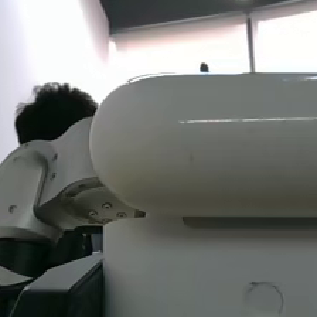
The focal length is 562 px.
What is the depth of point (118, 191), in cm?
8.4
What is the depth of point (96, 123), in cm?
8.2
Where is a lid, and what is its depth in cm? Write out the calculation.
Pixel: (265, 143)
Endpoints: (266, 74), (266, 217)
Apparent size = 217 - 74 = 143 px
Actual size ≈ 2.1 cm
Distance from the camera = focal length * actual size / apparent size = 562 * 2.1 / 143 = 8.3 cm
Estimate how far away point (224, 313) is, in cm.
8.6
